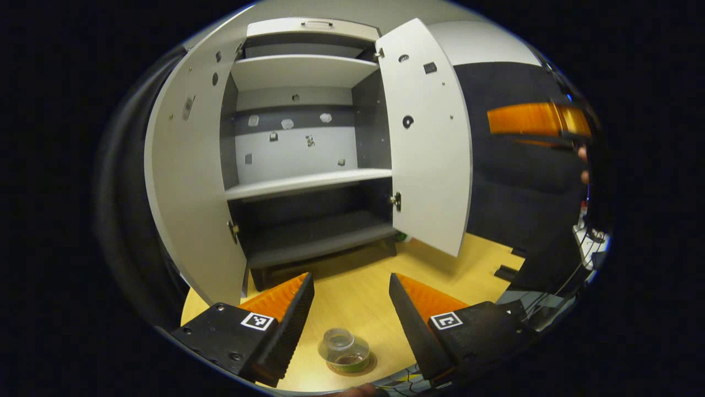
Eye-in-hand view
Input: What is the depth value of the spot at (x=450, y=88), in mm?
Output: 245 millimetres
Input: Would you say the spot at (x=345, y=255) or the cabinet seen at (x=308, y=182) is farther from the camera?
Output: the spot at (x=345, y=255)
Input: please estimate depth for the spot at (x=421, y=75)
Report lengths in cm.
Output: 29.6 centimetres
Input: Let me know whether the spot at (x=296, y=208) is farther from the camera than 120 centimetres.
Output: no
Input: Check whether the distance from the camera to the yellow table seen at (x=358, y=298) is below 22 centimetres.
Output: no
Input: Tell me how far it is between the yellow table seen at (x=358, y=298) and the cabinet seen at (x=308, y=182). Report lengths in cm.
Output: 35.4 centimetres
